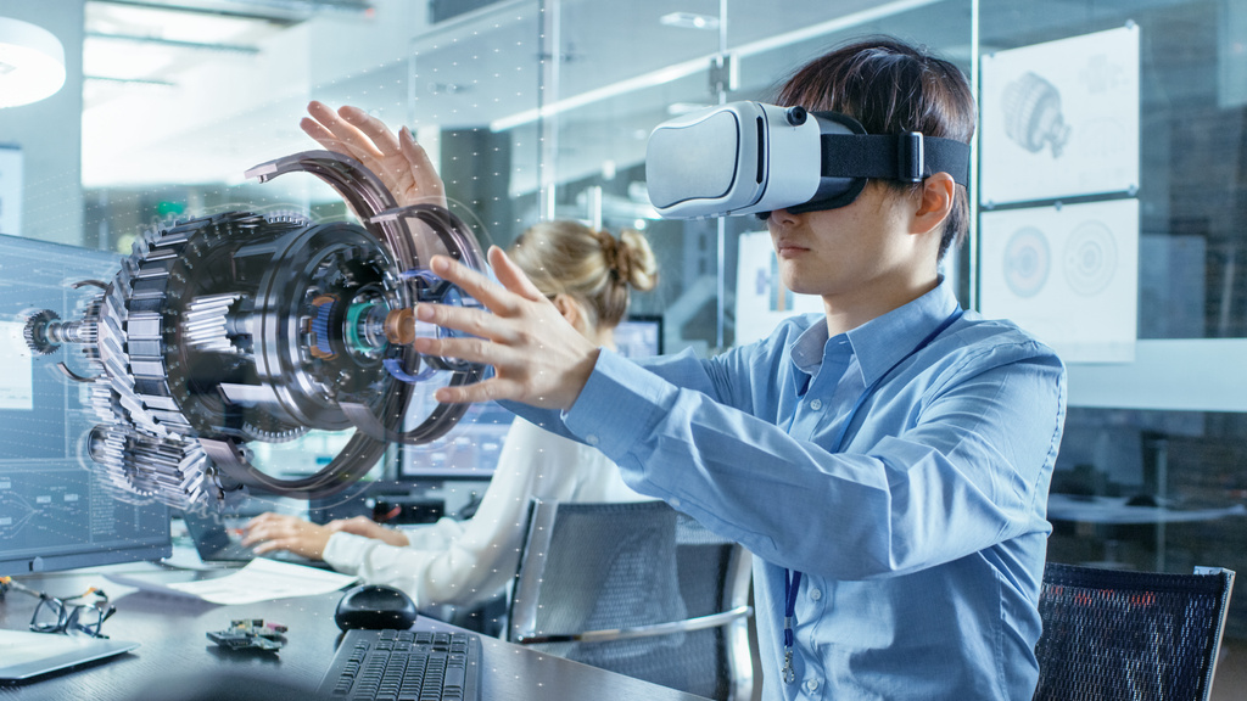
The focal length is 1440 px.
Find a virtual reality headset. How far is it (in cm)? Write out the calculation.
Pixel: (782, 160)
Endpoints: (644, 164), (969, 155)
Size in the image = √((969 − 644)² + (164 − 155)²) = 325 px
Physical size ≈ 27.8 cm
Depth = focal length × physical size / size in the image = 1440 × 27.8 / 325 = 123.2 cm
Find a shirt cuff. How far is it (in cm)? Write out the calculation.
Pixel: (616, 405)
Endpoints: (588, 444), (642, 368)
Size in the image = √((642 − 588)² + (444 − 368)²) = 93 px
Physical size ≈ 7.3 cm
Depth = focal length × physical size / size in the image = 1440 × 7.3 / 93 = 113.0 cm
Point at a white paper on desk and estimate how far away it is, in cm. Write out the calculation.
Pixel: (250, 583)
Endpoints: (107, 578), (357, 578)
Size in the image = 357 − 107 = 250 px
Physical size ≈ 30.5 cm
Depth = focal length × physical size / size in the image = 1440 × 30.5 / 250 = 175.7 cm
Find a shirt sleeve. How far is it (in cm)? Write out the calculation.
Pixel: (853, 492)
Endpoints: (569, 428), (1051, 465)
Size in the image = √((1051 − 569)² + (465 − 428)²) = 483 px
Physical size ≈ 38.6 cm
Depth = focal length × physical size / size in the image = 1440 × 38.6 / 483 = 115.1 cm
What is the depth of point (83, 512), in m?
1.394
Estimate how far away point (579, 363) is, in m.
1.114
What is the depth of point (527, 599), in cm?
205.4
